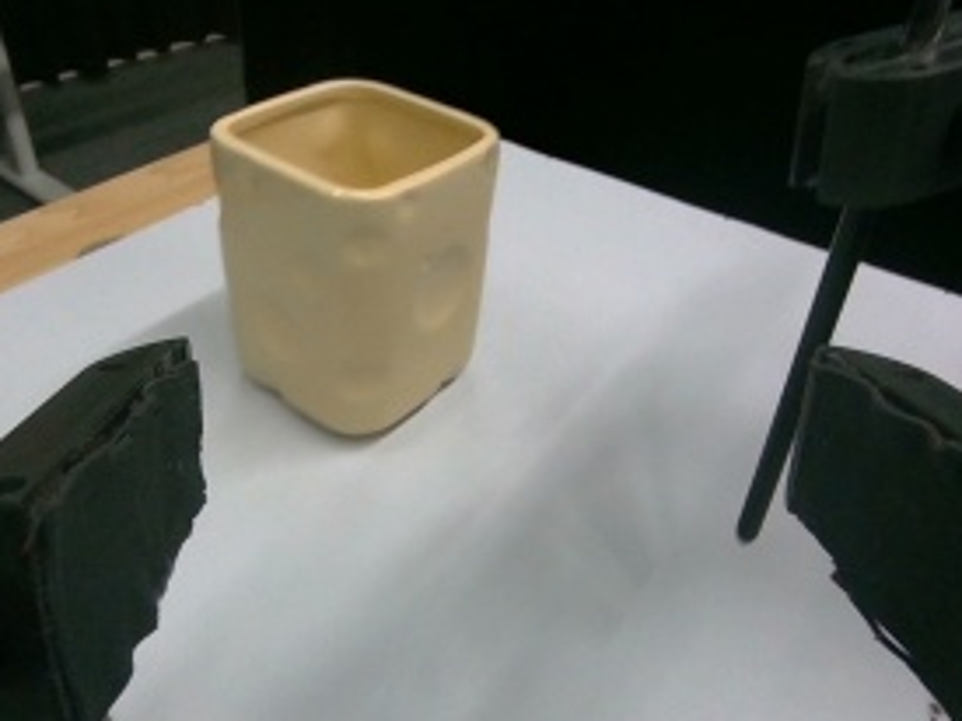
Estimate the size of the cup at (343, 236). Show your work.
Physical size ≈ 13.7 cm
Opposite edges: (321, 421), (362, 81)
Size in pixels = sqrt((362 - 321)^2 + (421 - 81)^2) = 342 px
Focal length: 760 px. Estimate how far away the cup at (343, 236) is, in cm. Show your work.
Distance from the camera = focal length * physical size / size in pixels = 760 * 13.7 / 342 = 30.4 cm
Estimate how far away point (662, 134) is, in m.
0.842
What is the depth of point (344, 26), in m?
1.191
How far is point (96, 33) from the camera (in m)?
2.098
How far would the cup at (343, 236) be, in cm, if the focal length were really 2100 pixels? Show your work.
Distance from the camera = focal length * physical size / size in pixels = 2100 * 13.7 / 342 = 84.1 cm
